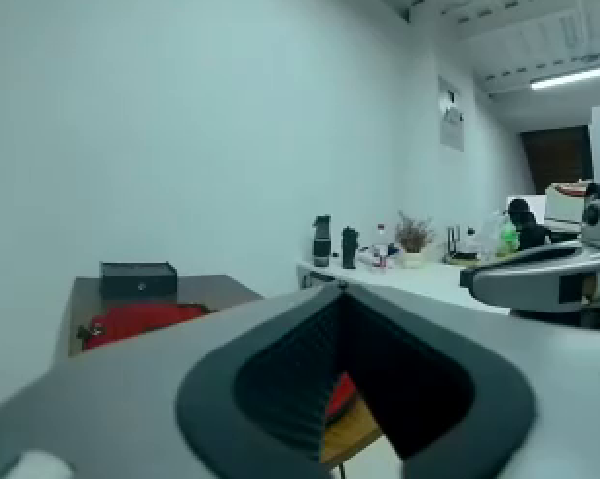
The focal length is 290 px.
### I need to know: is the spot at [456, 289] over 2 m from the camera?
No.

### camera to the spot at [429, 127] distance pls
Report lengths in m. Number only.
1.92

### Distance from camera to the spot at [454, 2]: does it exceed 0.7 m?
Yes.

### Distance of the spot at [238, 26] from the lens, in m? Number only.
1.10

